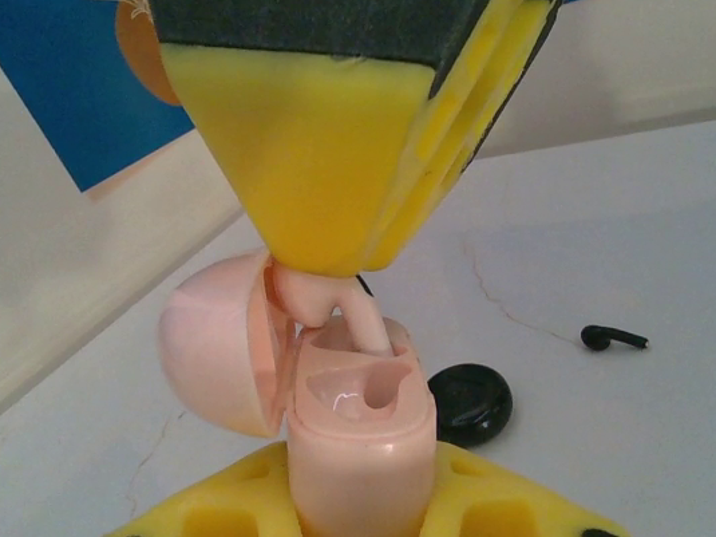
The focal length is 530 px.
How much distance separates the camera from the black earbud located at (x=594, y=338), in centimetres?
About 28.6cm.

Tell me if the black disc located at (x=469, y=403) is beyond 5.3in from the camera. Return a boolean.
True

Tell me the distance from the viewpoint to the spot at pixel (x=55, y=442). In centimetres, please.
About 40.1cm.

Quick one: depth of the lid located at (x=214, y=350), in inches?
About 2.8in.

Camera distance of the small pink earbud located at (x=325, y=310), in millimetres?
About 88mm.

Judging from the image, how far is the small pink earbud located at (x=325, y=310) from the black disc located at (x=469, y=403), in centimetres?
About 19.4cm.

